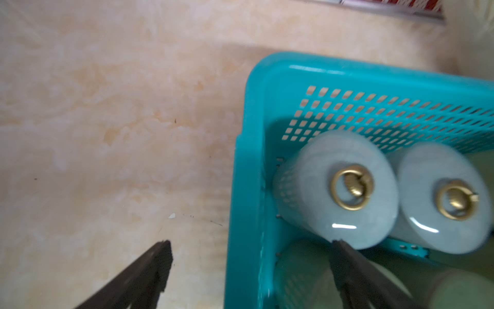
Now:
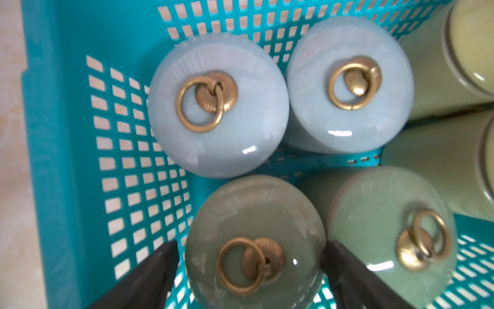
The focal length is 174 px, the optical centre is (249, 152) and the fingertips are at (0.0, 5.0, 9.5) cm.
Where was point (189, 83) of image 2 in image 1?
[345, 171]
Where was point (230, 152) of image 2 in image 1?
[361, 230]
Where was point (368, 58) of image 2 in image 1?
[468, 184]
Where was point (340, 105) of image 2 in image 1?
[443, 213]
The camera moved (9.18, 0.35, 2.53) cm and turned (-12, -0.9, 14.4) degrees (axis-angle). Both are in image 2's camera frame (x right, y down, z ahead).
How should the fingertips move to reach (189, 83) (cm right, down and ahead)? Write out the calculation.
Same point in image 1: (345, 171)
Lens distortion: small
Without the rotation = (345, 171) rotated by (12, 0.9, -14.4) degrees = (347, 109)
Shift in x = 347 - 189 = 158 px
Pixels from centre = 347 - 249 = 98 px
Depth = (focal length * move right - pixels from centre * move ahead) / shift = (174 * 9.18 - 98 * 2.53) / 158 = (1597.32 - 247.94) / 158 = 1349.38 / 158 = 8.5 cm
Right of the camera ≈ -2.9 cm
Down from the camera ≈ -3.2 cm
Offset = (right, down, depth) - fingertips = (-2.9, -3.2, 8.5) - (0.0, 5.0, 9.5) = (-2.9, -8.2, -1.0) cm
Between the fingers? no
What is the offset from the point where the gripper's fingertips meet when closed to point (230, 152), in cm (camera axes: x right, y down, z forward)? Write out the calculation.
Same point in image 1: (361, 230)
Lens distortion: small
Without the rotation = (361, 230) rotated by (12, 0.9, -14.4) degrees = (370, 162)
Shift in x = 370 - 230 = 140 px
Pixels from centre = 370 - 249 = 121 px
Depth = (focal length * move right - pixels from centre * move ahead) / shift = (174 * 9.18 - 121 * 2.53) / 140 = (1597.32 - 306.13) / 140 = 1291.19 / 140 = 9.2 cm
Right of the camera = (x - centre x) * depth / focal length = (230 - 249) * 9.2 / 174 = -1.0 cm
Down from the camera = (y - centre y) * depth / focal length = (152 - 152) * 9.2 / 174 = 0.0 cm
Offset = (right, down, depth) - fingertips = (-1.0, 0.0, 9.2) - (0.0, 5.0, 9.5) = (-1.0, -5.0, -0.3) cm
Between the fingers? no
